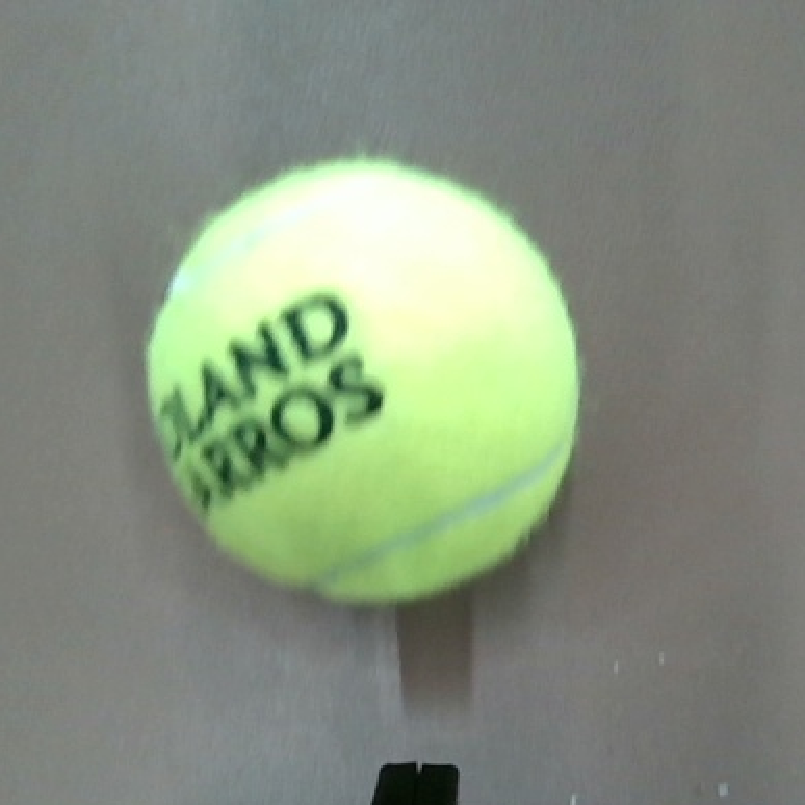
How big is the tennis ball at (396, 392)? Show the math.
Actual span ≈ 6.2 cm
Opposite edges: (158, 313), (571, 451)
Apparent span = √((571 - 158)² + (451 - 313)²) = 435 px
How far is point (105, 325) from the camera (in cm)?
15.7
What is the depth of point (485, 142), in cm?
15.5
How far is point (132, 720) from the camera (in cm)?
17.5
